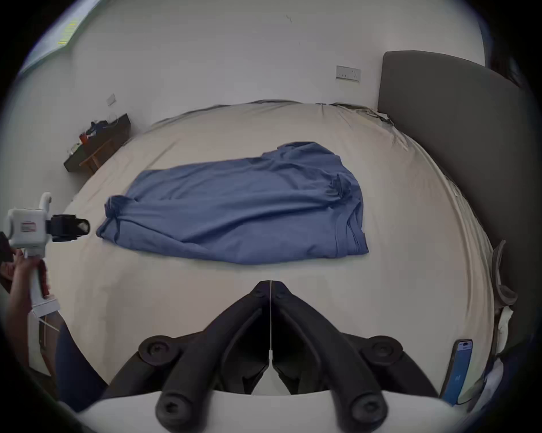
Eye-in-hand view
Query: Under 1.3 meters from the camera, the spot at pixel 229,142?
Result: yes
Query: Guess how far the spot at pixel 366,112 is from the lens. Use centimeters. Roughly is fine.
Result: The depth is 85 centimeters.
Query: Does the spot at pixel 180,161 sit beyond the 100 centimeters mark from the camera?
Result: no
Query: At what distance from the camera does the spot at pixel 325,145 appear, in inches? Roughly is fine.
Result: The spot at pixel 325,145 sits about 19 inches away.
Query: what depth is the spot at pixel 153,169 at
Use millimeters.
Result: Looks like 482 millimeters.
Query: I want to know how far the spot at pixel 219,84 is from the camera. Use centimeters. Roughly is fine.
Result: Roughly 90 centimeters.
